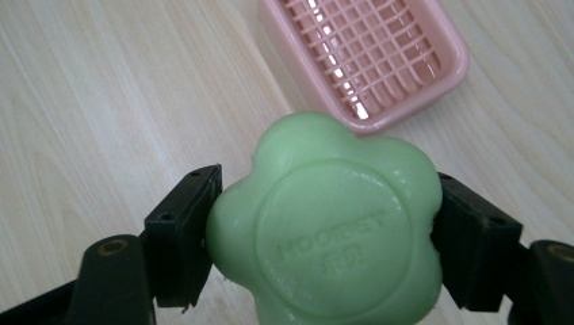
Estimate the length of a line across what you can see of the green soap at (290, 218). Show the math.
Physical span: about 5.6 cm
Opposite edges: (209, 218), (432, 218)
Apparent span = 432 - 209 = 223 px
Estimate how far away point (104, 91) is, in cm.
19.7
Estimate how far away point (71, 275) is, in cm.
18.8
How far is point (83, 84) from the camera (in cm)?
19.8
